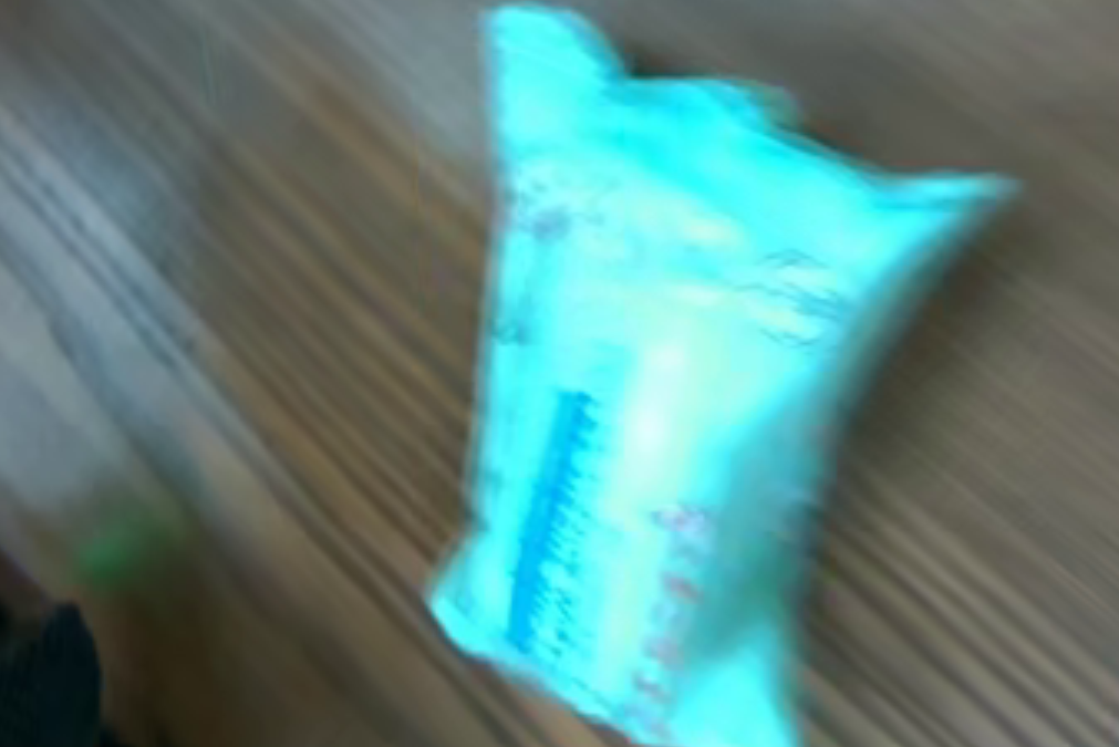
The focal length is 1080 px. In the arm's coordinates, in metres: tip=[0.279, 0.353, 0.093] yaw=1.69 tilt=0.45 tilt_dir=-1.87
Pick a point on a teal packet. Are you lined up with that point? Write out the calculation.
Teal packet: pixel (715, 260)
Going straight down, the gripper lands at: (808, 407)
Offset right in the picture ≈ -0.015 m
Offset up in the picture ≈ 0.021 m
Picture right, in the arm's axes = (cos(yaw), sin(yaw)) = (cos(1.69), sin(1.69)) = (-0.119, 0.993)
Picture up, in the arm's axes = (-sin(yaw), cos(yaw)) = (-0.993, -0.119)
Move = offset right × picture right + offset up × picture up = -0.015 × (-0.119, 0.993) + 0.021 × (-0.993, -0.119) = (-0.019, -0.017) m
Goal = tip + move = (0.279, 0.353) + (-0.019, -0.017) = (0.260, 0.336) m
Distance to move = √((-0.019)² + (-0.017)²) = 0.025 m
Lined up (within 0.02 m)? 0.025 ≥ 0.02, so no
